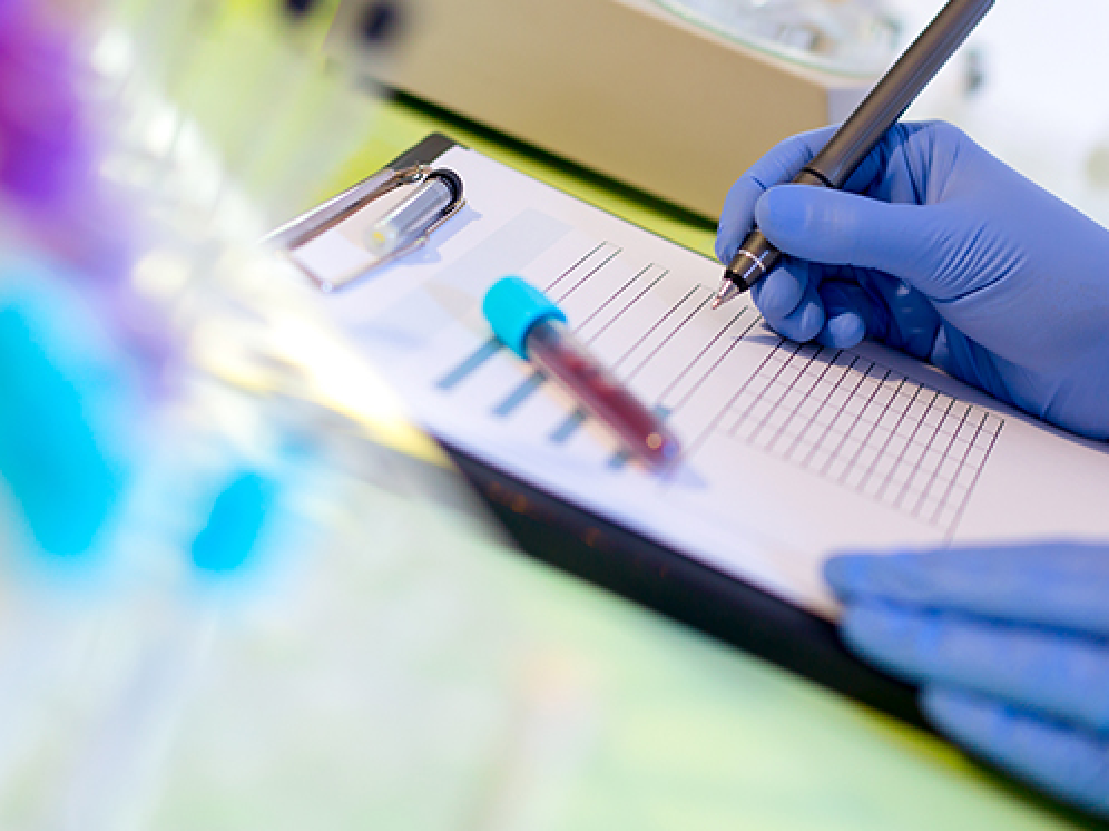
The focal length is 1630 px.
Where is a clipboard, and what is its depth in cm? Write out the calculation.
Position in the image: (613, 540)
Edge pixels: (297, 219), (929, 731)
Size in the image = √((929 − 297)² + (731 − 219)²) = 813 px
Physical size ≈ 15.9 cm
Depth = focal length × physical size / size in the image = 1630 × 15.9 / 813 = 31.9 cm
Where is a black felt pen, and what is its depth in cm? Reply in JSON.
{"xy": [874, 112], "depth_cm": 44.5}
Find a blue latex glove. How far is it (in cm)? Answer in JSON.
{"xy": [1025, 304], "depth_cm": 43.9}
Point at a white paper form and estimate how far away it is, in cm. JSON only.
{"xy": [751, 415], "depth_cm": 38.0}
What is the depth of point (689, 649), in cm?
31.6
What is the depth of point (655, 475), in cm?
34.1
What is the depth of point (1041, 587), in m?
0.321
